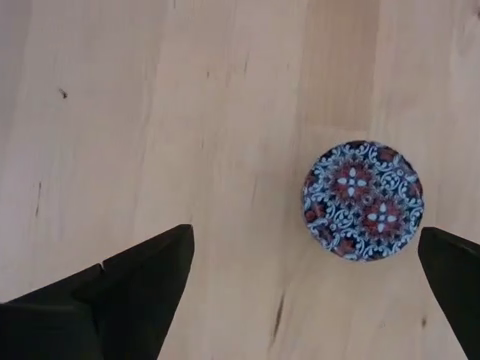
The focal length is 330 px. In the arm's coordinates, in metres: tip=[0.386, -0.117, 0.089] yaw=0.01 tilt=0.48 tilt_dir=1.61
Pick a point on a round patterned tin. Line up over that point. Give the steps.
Round patterned tin: at (362, 188)
Going straight down, the gripper lands at: (294, 234)
Gap right in the image ≈ 0.033 m
Gap up in the image ≈ 0.024 m
Image right, in the arm's axes = (cos(yaw), sin(yaw)) = (cos(0.01), sin(0.01)) = (1.000, 0.010)
Image up, in the arm's axes = (-sin(yaw), cos(yaw)) = (-0.010, 1.000)
Move = gap right * image right + gap up * image up = 0.033 * (1.000, 0.010) + 0.024 * (-0.010, 1.000) = (0.033, 0.024) m
Target = tip + move = (0.386, -0.117) + (0.033, 0.024) = (0.419, -0.093) m
Distance to move = sqrt(0.033^2 + 0.024^2) = 0.041 m
Lined up already (within 0.02 m)? 0.041 >= 0.02, so no
